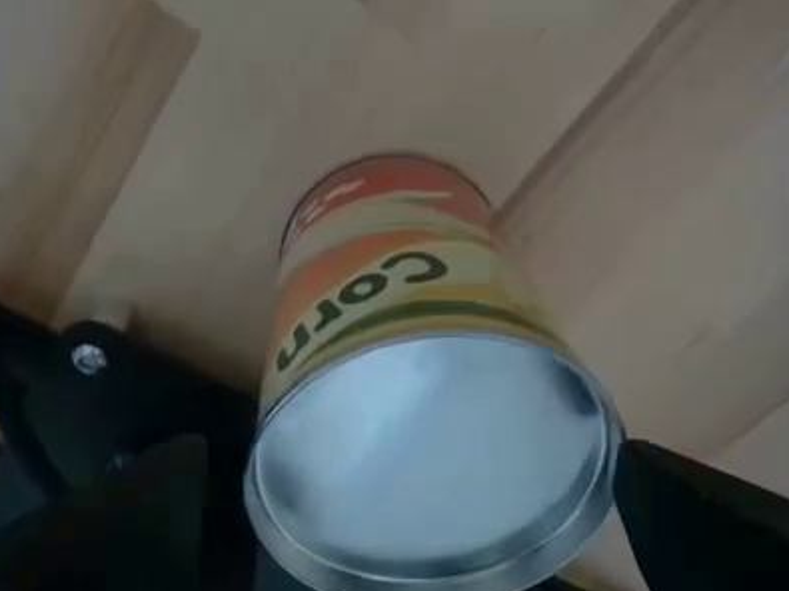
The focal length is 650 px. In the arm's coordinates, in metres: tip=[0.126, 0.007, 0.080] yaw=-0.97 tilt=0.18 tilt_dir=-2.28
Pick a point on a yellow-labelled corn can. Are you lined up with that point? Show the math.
Yellow-labelled corn can: pixel (420, 428)
Spot straight below the gripper: (422, 459)
Offset right in the picture: about 0.000 m
Offset up in the picture: about 0.006 m
Picture right, in the arm's axes = (cos(yaw), sin(yaw)) = (cos(-0.97), sin(-0.97)) = (0.565, -0.825)
Picture up, in the arm's axes = (-sin(yaw), cos(yaw)) = (0.825, 0.565)
Move = offset right * picture right + offset up * picture up = 0.000 * (0.565, -0.825) + 0.006 * (0.825, 0.565) = (0.005, 0.003) m
New position = tip + move = (0.126, 0.007) + (0.005, 0.003) = (0.131, 0.010) m
Length of the move = sqrt(0.005^2 + 0.003^2) = 0.006 m
Lined up (within 0.02 m)? 0.006 < 0.02, so yes
